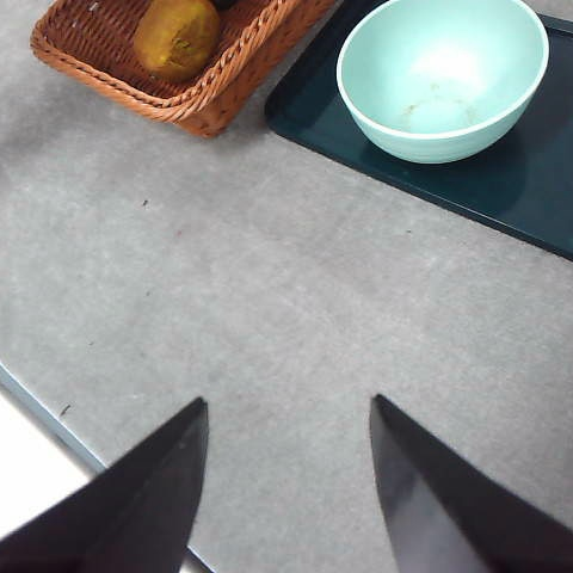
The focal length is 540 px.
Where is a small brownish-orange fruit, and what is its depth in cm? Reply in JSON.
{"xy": [178, 34], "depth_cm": 40.6}
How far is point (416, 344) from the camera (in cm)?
31.2
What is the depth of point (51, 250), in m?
0.412
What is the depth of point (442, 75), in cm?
37.6
